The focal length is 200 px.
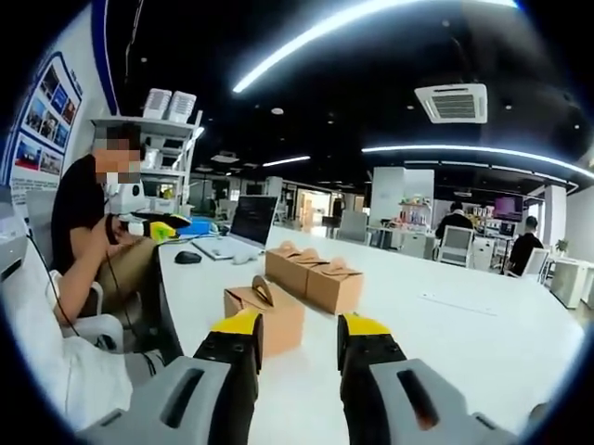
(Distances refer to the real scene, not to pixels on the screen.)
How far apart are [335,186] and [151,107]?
4.854 m

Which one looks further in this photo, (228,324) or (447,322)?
(447,322)

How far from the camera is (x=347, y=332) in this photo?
8.6 centimetres

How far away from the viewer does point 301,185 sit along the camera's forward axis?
548.3cm

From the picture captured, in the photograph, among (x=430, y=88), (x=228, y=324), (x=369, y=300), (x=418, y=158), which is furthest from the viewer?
(x=418, y=158)

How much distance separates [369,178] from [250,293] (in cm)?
598.2

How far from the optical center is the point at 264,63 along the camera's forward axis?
5.626 feet

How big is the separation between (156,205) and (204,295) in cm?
195.4

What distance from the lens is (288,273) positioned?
1.672ft

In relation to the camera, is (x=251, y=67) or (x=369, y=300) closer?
(x=369, y=300)

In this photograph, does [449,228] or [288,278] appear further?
[449,228]

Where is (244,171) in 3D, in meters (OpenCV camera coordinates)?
(-1.733, -1.566, 5.698)

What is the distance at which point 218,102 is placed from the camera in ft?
9.413

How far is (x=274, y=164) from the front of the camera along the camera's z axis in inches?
218.05

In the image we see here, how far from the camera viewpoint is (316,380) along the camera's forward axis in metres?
0.201

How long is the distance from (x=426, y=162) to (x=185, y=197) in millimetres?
5635

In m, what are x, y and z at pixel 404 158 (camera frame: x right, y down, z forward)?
(2.926, -1.775, 4.745)

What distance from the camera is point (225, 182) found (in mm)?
5677

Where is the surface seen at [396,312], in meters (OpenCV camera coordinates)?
(0.234, 0.223, 0.395)

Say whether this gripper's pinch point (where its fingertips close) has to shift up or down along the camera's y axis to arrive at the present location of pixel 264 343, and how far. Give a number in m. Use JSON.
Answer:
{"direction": "down", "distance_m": 0.119}

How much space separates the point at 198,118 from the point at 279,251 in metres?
2.059

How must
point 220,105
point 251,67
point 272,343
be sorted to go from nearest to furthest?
point 272,343
point 251,67
point 220,105

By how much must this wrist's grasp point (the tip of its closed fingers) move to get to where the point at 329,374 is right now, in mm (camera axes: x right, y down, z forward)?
(30, 165, 87)

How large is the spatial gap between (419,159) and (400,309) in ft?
17.867

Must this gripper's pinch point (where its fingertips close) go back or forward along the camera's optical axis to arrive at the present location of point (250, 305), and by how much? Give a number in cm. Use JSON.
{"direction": "forward", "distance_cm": 11.8}

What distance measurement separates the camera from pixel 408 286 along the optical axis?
1.851 feet

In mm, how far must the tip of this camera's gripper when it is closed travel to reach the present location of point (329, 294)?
296
